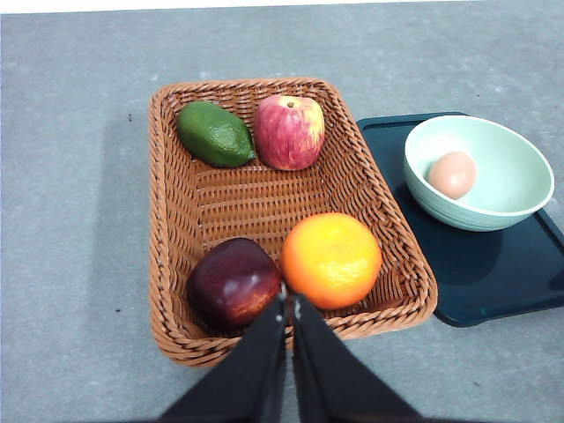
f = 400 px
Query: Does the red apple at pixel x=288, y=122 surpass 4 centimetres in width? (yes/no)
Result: Yes.
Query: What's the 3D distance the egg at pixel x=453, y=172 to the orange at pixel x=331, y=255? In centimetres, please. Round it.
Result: 21 centimetres
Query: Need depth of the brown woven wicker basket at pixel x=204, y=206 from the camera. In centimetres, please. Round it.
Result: Somewhere near 38 centimetres.
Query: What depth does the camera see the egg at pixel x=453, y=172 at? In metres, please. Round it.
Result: It's about 0.42 metres away.
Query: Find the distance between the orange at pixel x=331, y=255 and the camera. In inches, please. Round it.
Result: Estimated at 11 inches.
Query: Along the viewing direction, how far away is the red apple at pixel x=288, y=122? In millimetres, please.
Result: It's roughly 371 millimetres from the lens.
